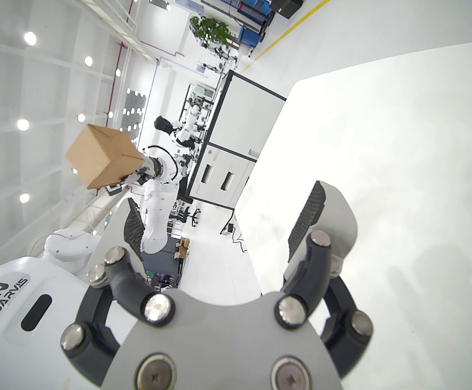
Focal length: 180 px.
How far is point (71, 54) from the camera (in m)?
3.218
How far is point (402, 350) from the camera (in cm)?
17.5
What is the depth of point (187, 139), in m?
2.193
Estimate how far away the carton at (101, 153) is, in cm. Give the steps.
True size ≈ 10.6 cm
Edges: (84, 128), (120, 179)
Size in pixels = √((120 − 84)² + (179 − 128)²) = 62 px
Distance from the camera = focal length × true size / size in pixels = 180 × 10.6 / 62 = 30.8 cm
